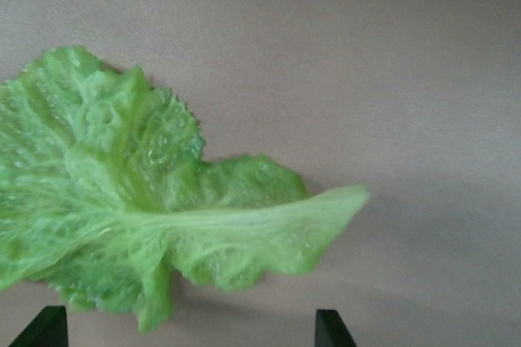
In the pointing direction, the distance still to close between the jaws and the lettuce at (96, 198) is 0.017 meters.
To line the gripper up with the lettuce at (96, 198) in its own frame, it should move 0.041 meters to the left and 0.044 meters up.
